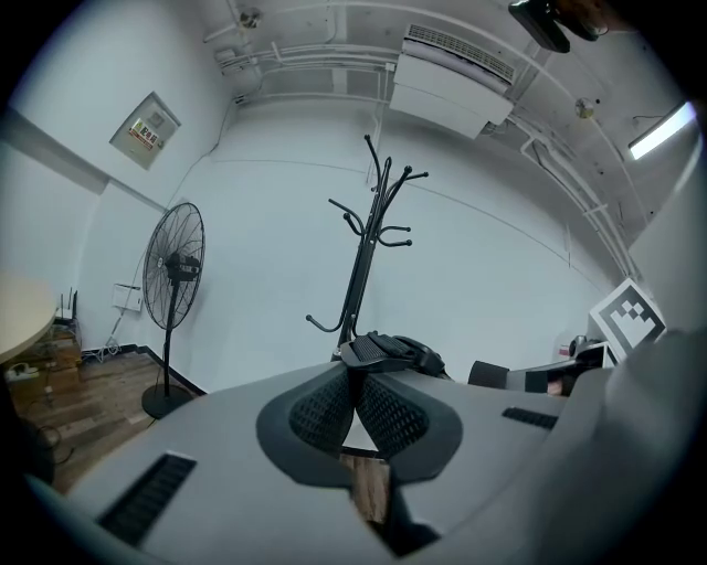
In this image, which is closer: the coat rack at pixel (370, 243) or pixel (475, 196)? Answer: the coat rack at pixel (370, 243)
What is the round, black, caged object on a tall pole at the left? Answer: It is a pedestal fan standing on the floor.
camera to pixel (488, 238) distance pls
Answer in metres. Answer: 1.22 m
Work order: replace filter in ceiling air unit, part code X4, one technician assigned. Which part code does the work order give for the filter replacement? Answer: Part code X4
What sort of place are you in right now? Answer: I'm in an indoor room with white walls, a wood-look floor and exposed pipes along the ceiling.
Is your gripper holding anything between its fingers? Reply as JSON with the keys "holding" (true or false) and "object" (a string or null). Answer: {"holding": false, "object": null}
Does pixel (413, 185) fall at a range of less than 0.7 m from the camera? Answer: no
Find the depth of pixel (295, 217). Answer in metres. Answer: 1.20 m
